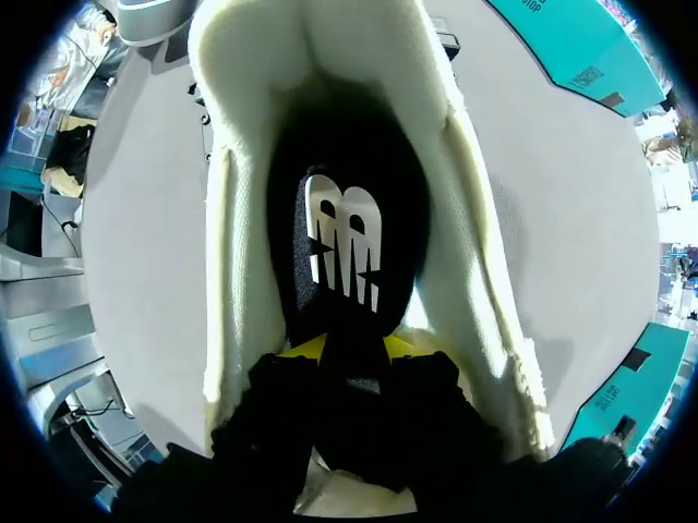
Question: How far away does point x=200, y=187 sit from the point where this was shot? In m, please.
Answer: 0.136 metres.

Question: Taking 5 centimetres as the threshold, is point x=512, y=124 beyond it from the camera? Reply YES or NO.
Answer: YES.

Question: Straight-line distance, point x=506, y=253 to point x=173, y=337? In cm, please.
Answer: 26.3 centimetres.

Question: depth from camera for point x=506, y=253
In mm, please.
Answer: 132 millimetres.

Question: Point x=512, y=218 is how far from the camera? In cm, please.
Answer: 13.2 centimetres.

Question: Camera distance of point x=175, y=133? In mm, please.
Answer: 137 millimetres.

